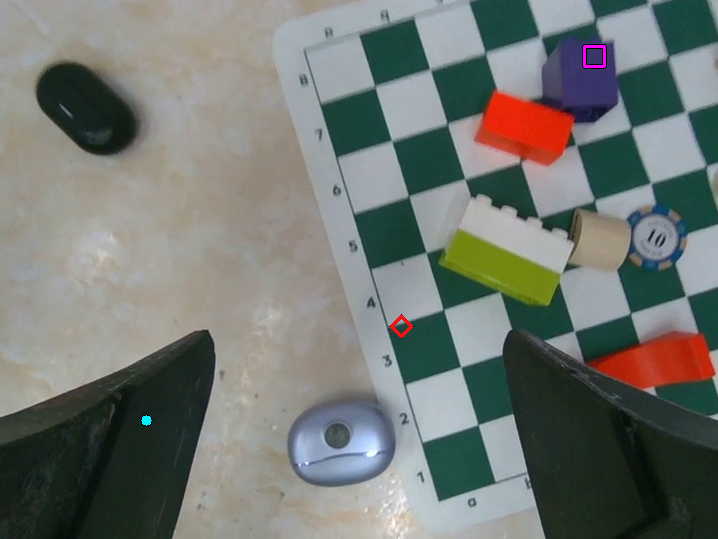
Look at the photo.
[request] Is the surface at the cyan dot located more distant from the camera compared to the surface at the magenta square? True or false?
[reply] False
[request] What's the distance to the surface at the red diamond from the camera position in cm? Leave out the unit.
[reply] 30.3
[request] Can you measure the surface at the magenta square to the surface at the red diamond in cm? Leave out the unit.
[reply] 19.5
